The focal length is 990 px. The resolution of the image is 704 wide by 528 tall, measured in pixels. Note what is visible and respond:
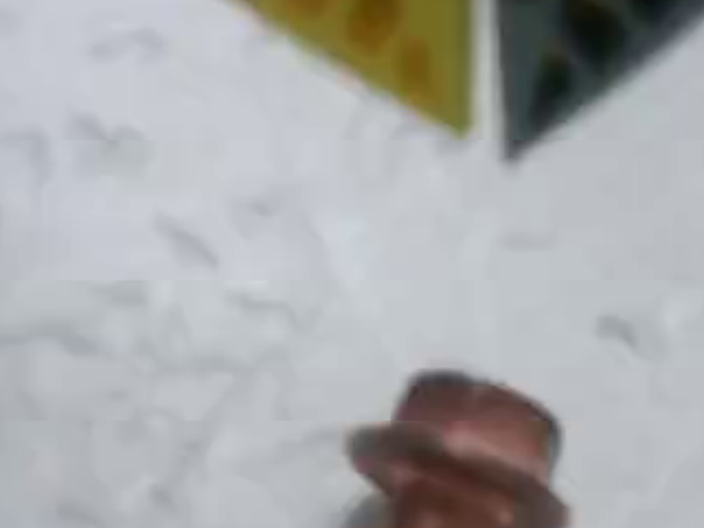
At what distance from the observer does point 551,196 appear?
180 mm

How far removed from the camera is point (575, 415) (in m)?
0.187

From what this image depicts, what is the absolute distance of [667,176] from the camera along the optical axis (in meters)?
0.173

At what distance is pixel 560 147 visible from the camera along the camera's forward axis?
178 millimetres

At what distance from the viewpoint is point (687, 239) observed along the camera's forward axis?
17.4 centimetres

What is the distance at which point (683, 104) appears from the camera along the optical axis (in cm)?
17.0

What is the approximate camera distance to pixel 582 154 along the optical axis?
0.177 m

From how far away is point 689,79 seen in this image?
16.9 cm
